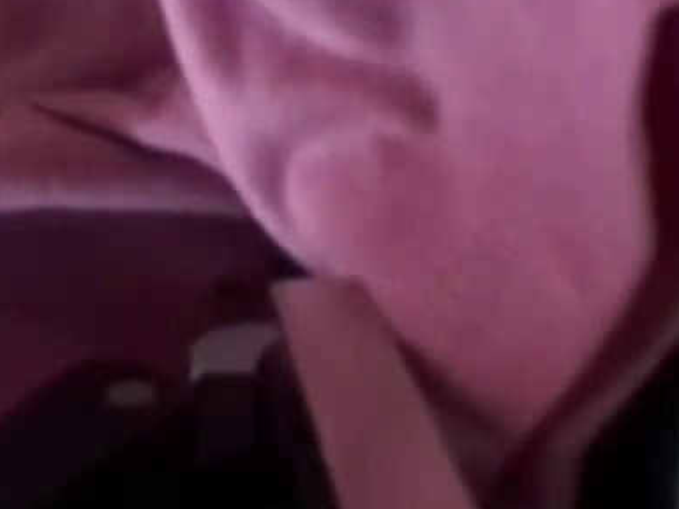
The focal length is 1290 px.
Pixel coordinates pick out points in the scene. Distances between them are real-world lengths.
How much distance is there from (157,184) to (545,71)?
0.048 meters

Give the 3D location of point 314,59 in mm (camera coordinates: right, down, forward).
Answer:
(-2, -19, 123)

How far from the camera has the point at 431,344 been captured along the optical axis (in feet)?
0.396

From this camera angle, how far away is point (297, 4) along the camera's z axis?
0.397 feet

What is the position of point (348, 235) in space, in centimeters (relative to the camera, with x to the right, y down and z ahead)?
(0.1, -0.2, 12.3)

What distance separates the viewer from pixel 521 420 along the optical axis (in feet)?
0.387

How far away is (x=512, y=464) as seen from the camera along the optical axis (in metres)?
0.120

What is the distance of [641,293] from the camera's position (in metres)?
0.118

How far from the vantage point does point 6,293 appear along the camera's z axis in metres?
0.149

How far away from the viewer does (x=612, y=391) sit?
123mm

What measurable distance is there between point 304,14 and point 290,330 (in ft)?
0.097

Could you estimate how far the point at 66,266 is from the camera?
0.487 feet

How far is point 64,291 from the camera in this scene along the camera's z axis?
149 millimetres

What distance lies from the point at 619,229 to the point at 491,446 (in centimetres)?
2.2

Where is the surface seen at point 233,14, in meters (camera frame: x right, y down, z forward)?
(-0.010, -0.024, 0.125)

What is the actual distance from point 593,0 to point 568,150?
0.013 m
